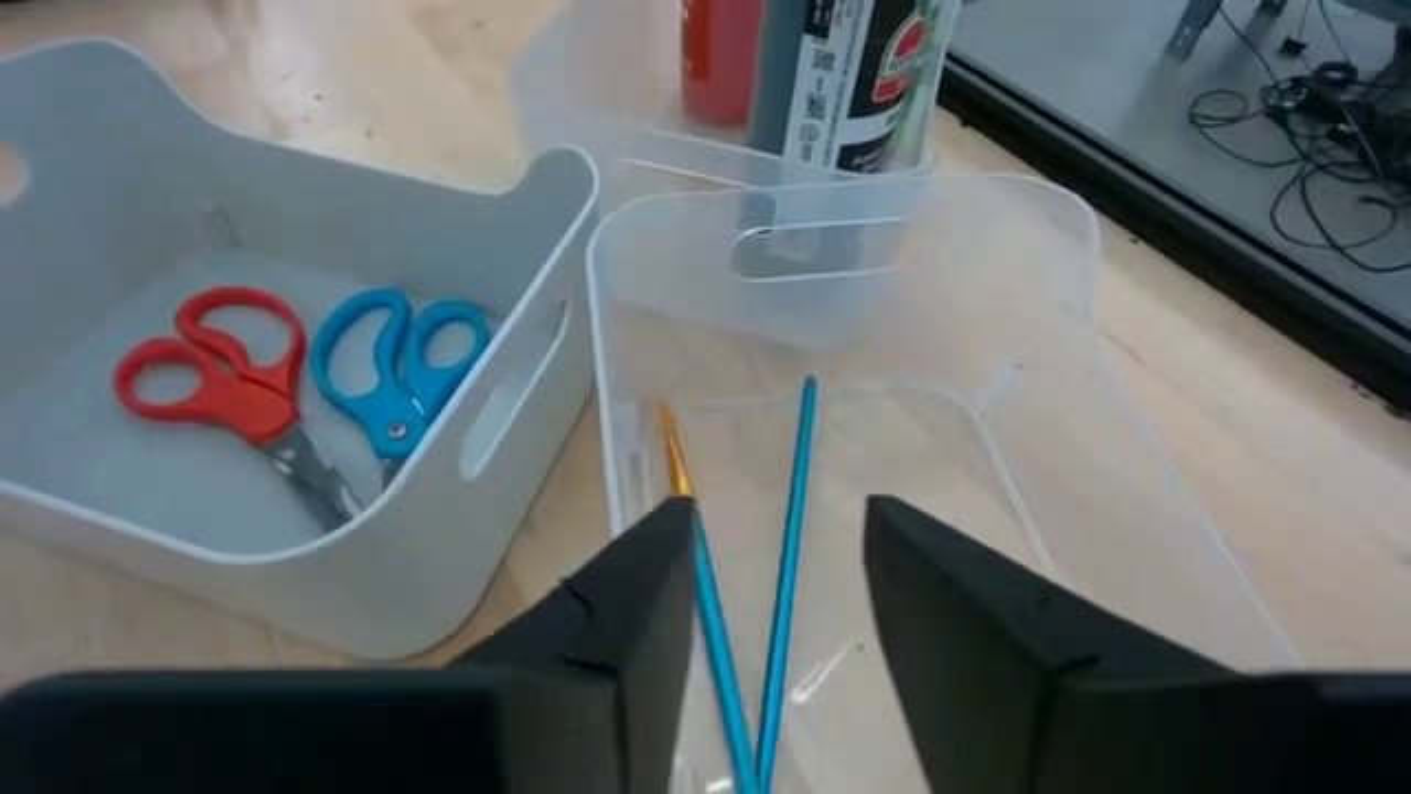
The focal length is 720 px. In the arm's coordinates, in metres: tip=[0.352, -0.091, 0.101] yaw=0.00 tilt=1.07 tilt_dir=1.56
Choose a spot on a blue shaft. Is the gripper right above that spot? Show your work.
Blue shaft: at (772, 709)
Going straight down, the gripper lands at: (746, 723)
Gap right in the image ≈ 0.007 m
Gap up in the image ≈ 0.003 m
Image right, in the arm's axes = (cos(yaw), sin(yaw)) = (cos(0.00), sin(0.00)) = (1.000, 0.000)
Image up, in the arm's axes = (-sin(yaw), cos(yaw)) = (0.000, 1.000)
Move = gap right · image right + gap up · image up = 0.007 · (1.000, 0.000) + 0.003 · (0.000, 1.000) = (0.007, 0.003) m
New position = tip + move = (0.352, -0.091) + (0.007, 0.003) = (0.359, -0.088) m
Distance to move = √(0.007² + 0.003²) = 0.008 m
Lined up (within 0.02 m)? 0.008 < 0.02, so yes
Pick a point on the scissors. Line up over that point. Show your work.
Scissors: at (243, 400)
Going straight down, the gripper lands at: (746, 723)
Gap right in the image ≈ -0.161 m
Gap up in the image ≈ 0.094 m
Image right, in the arm's axes = (cos(yaw), sin(yaw)) = (cos(0.00), sin(0.00)) = (1.000, 0.000)
Image up, in the arm's axes = (-sin(yaw), cos(yaw)) = (0.000, 1.000)
Move = gap right · image right + gap up · image up = -0.161 · (1.000, 0.000) + 0.094 · (0.000, 1.000) = (-0.161, 0.094) m
New position = tip + move = (0.352, -0.091) + (-0.161, 0.094) = (0.191, 0.003) m
Distance to move = √((-0.161)² + 0.094²) = 0.186 m
Lined up before the move (within 0.02 m)? 0.186 ≥ 0.02, so no
